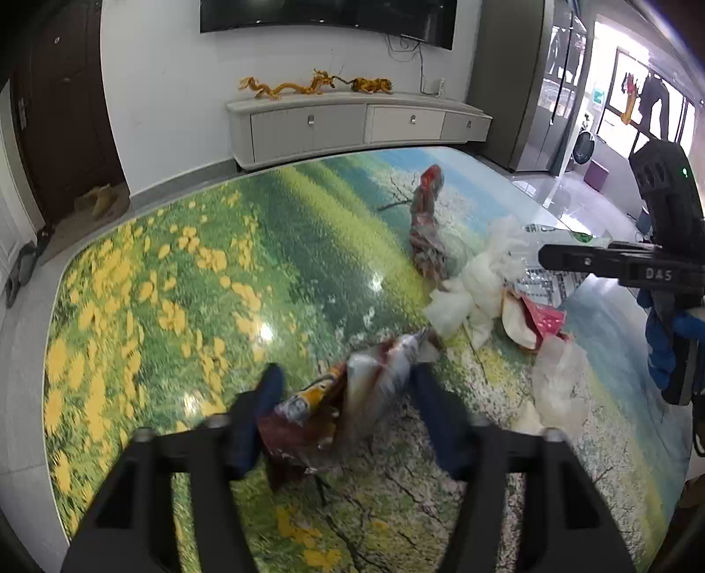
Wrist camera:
Question: How far do you reckon the point at (x=370, y=379) is from the point at (x=219, y=155)?
(1) 1475 mm (2) 848 mm
Answer: (1) 1475 mm

Question: Who is nearer to the camera, the point at (x=219, y=155) or the point at (x=271, y=478)?
(1) the point at (x=271, y=478) (2) the point at (x=219, y=155)
Answer: (1) the point at (x=271, y=478)

Question: Can you tell if the point at (x=369, y=480) is more than 200 mm away from the camera?
(1) Yes (2) No
Answer: (2) No

Question: For the point at (x=370, y=379) and the point at (x=465, y=215), whose distance to the camera is larger?
(1) the point at (x=465, y=215) (2) the point at (x=370, y=379)
Answer: (1) the point at (x=465, y=215)

